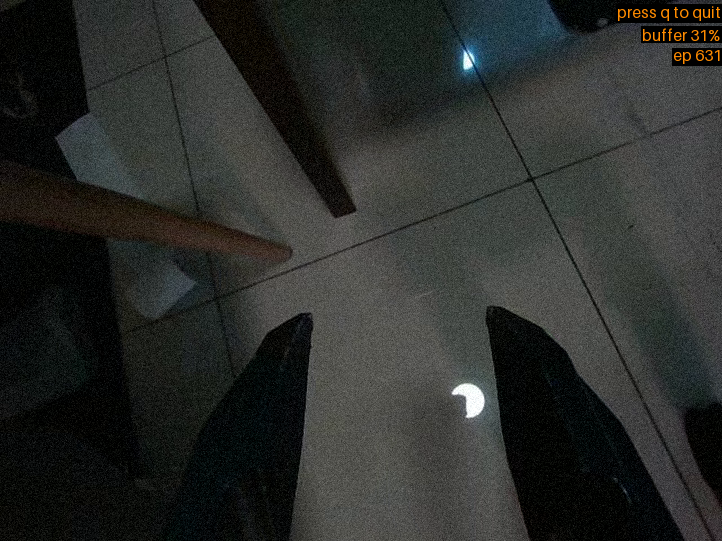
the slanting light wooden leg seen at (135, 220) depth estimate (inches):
16.5
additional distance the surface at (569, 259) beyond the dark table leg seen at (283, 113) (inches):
7.9
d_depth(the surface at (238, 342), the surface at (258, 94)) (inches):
13.0
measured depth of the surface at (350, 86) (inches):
33.0
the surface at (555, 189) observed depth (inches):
27.7
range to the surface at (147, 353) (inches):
32.0
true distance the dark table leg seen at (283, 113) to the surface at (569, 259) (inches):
18.2
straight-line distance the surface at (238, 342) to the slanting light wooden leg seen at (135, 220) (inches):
15.4
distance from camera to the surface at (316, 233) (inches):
30.5
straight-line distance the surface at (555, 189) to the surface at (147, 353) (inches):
29.3
